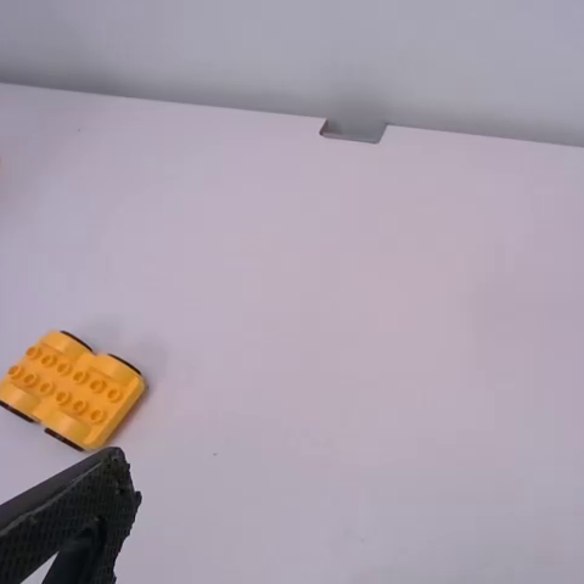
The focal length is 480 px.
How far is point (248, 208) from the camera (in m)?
0.429
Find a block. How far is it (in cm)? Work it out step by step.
Position in the image: (79, 392)
Edges: (45, 431), (92, 351)
Size in pixels = √((92 - 45)² + (431 - 351)²) = 93 px
Actual size ≈ 5.7 cm
Depth = focal length × actual size / size in pixels = 480 × 5.7 / 93 = 29.4 cm
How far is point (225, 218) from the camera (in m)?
0.424
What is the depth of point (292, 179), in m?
0.446
